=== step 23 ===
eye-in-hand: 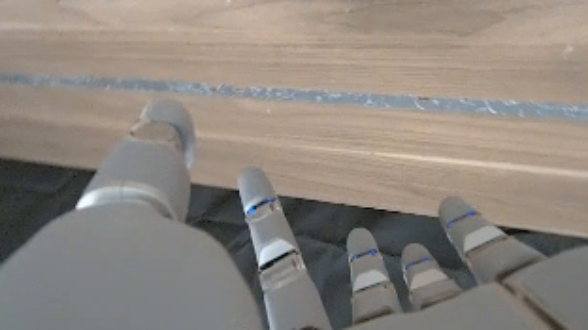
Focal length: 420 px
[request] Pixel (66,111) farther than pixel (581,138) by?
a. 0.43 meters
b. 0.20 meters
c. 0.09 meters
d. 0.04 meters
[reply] b
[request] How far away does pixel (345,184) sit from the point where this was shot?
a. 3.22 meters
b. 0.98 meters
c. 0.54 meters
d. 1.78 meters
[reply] c
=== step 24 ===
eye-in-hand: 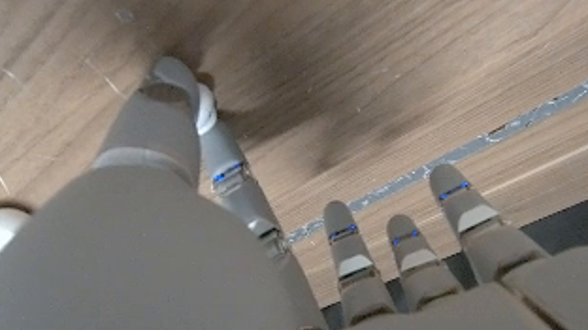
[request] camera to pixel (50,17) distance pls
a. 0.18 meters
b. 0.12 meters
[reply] b
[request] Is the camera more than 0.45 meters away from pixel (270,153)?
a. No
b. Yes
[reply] a
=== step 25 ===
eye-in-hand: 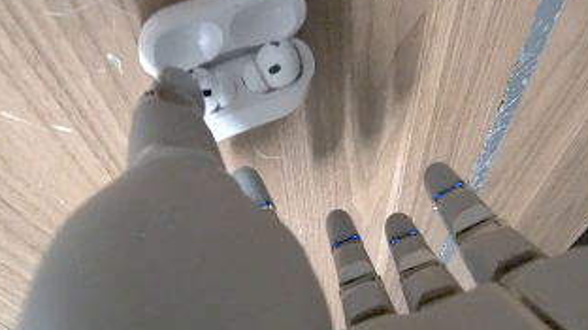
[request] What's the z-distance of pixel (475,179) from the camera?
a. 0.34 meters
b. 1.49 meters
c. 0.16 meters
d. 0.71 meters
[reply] a
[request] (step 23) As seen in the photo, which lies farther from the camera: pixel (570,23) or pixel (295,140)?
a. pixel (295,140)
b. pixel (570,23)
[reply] a
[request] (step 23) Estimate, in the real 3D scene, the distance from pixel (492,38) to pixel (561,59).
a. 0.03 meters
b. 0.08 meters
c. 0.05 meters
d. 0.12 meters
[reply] c
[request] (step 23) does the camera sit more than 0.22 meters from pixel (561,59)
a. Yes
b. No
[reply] a
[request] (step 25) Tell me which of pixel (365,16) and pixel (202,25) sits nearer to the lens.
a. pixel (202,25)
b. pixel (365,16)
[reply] a
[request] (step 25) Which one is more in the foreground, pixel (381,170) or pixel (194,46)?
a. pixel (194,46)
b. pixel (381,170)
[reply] a
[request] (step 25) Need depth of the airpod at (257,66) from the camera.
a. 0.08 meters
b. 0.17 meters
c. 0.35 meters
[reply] b
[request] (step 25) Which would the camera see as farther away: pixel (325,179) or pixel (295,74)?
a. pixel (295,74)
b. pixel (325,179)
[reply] b
